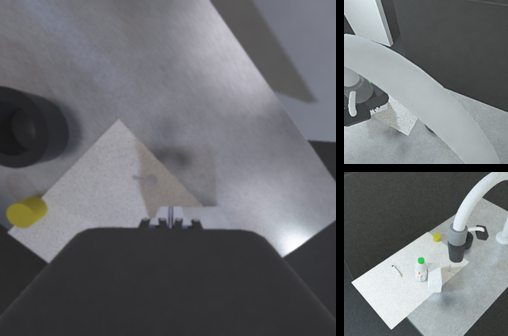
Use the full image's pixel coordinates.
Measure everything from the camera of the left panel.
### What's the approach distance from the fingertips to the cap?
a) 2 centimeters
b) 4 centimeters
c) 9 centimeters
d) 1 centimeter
c)

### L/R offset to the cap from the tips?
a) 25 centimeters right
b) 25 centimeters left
b)

